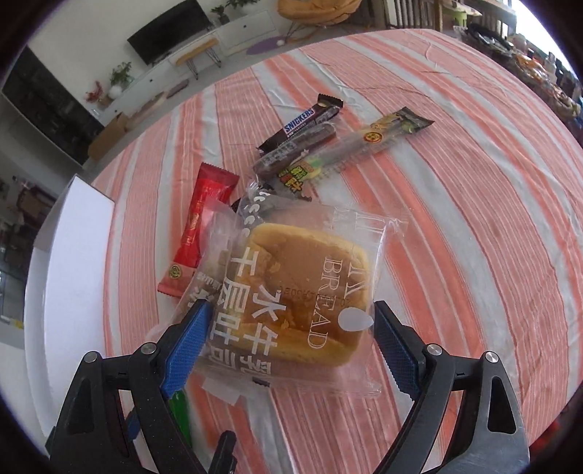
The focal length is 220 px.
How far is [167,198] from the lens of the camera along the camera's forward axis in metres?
0.258

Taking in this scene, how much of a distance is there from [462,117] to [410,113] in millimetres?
76

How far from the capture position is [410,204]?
6.41 inches

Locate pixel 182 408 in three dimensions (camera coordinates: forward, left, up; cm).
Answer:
(14.6, 9.7, -15.3)

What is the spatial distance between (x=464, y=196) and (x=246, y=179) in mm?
212

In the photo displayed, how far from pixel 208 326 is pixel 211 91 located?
435 mm

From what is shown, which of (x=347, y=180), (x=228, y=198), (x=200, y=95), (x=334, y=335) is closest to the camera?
(x=334, y=335)

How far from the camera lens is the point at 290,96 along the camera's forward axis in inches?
10.43

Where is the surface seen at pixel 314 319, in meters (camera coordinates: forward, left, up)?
(0.099, -0.012, -0.036)

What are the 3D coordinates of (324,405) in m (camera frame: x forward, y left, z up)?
(0.127, -0.025, -0.116)

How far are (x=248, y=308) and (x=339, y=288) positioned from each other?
0.045m

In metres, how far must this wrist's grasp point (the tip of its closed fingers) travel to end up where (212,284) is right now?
0.055

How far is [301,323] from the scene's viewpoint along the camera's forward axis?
100 millimetres

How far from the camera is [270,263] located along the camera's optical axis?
0.111 metres

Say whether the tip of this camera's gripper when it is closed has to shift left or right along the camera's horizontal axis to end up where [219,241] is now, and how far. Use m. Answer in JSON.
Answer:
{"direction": "left", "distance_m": 0.050}

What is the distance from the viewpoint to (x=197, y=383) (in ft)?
0.518

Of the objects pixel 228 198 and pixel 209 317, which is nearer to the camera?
pixel 209 317

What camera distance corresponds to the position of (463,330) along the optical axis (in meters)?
0.115

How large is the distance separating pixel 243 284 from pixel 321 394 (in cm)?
10.0

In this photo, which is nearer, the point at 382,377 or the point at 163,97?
the point at 382,377

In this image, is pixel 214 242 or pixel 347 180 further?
pixel 347 180

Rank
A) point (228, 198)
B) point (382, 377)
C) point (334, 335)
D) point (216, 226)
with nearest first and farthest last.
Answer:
point (334, 335), point (382, 377), point (216, 226), point (228, 198)

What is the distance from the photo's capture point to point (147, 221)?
0.257 metres

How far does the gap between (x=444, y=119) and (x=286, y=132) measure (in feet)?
0.606

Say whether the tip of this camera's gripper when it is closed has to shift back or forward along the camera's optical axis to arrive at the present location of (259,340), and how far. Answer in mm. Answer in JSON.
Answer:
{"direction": "back", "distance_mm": 29}

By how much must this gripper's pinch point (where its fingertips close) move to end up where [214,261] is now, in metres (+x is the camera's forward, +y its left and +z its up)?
(0.020, 0.052, 0.023)

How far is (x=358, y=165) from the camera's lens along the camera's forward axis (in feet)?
0.626
